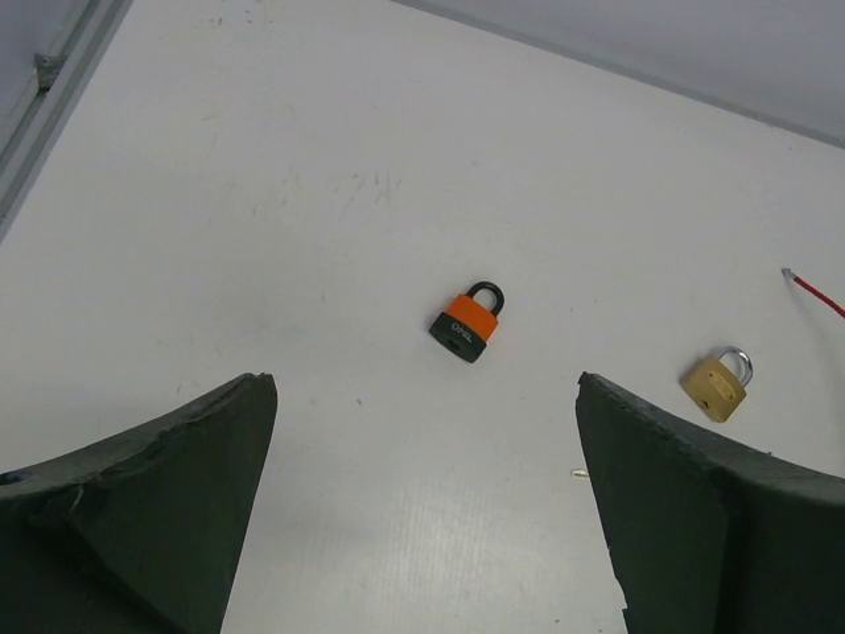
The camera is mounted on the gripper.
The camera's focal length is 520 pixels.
Q: how far forward along the gripper's axis is the brass padlock near column 717, row 390 relative to the finger tips
Answer in a sentence.
A: The along-axis distance from the fingertips to the brass padlock near column 717, row 390 works out to 16.5 cm.
Q: gap between jaw tips and the orange padlock near column 465, row 329? Answer in a sentence.
A: From the fingertips, the distance to the orange padlock near column 465, row 329 comes to 26.8 cm.
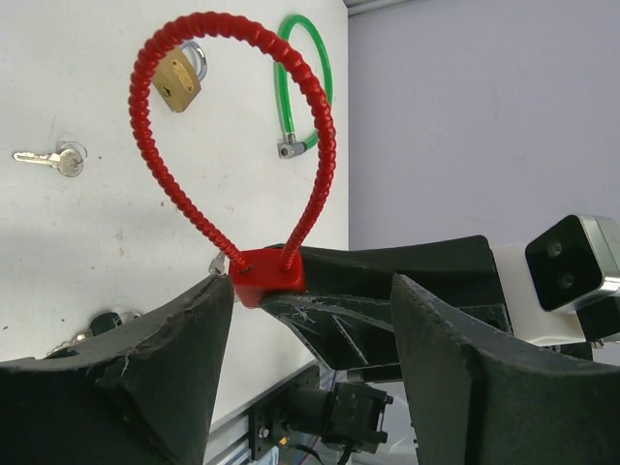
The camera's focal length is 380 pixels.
Q: how far forward along the gripper's axis is the brass padlock near column 175, row 79 relative to the finger tips
Answer in a sentence.
A: The along-axis distance from the fingertips to the brass padlock near column 175, row 79 works out to 24.3 cm.
Q: gap between jaw tips and the red tag near column 263, row 280? Answer in a sentence.
A: From the fingertips, the distance to the red tag near column 263, row 280 comes to 2.7 cm.
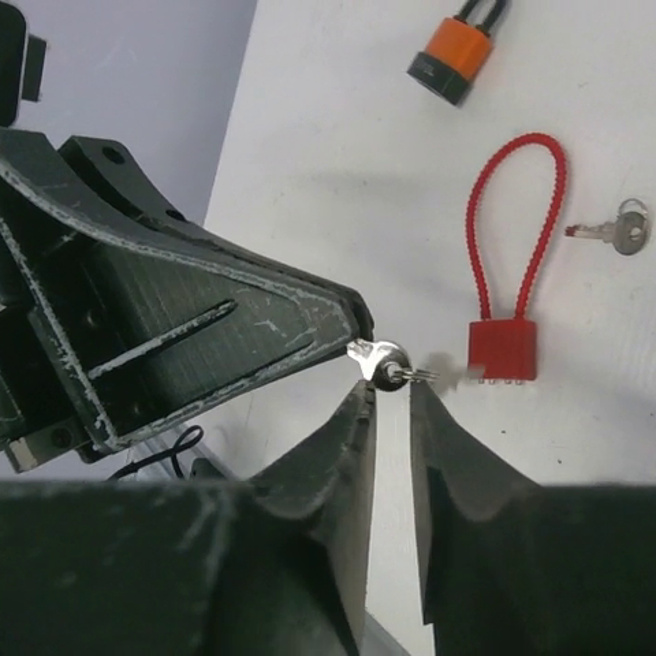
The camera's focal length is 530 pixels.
Q: how far forward along the gripper's axis is the small silver key near column 386, row 365 relative to the finger tips
Answer in a sentence.
A: The along-axis distance from the fingertips to the small silver key near column 386, row 365 works out to 0.6 cm.
Q: gap between jaw tips and the orange padlock near column 453, row 60? Answer in a sentence.
A: From the fingertips, the distance to the orange padlock near column 453, row 60 comes to 25.1 cm.
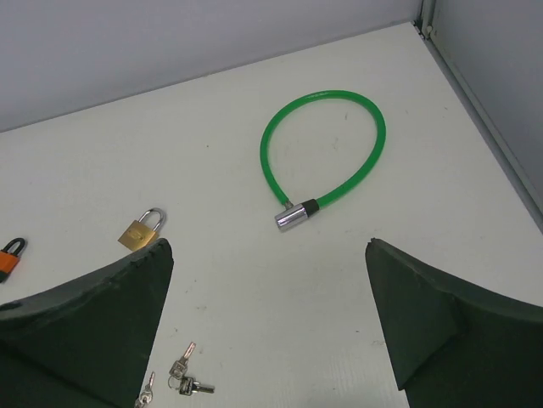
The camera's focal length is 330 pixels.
Q: how far forward along the gripper's axis is the brass padlock near column 138, row 235 relative to the finger tips
Answer in a sentence.
A: The along-axis distance from the fingertips to the brass padlock near column 138, row 235 works out to 18.2 cm.
Q: gap between jaw tips and the small silver key near column 148, row 394? Answer in a sentence.
A: From the fingertips, the distance to the small silver key near column 148, row 394 comes to 32.1 cm.
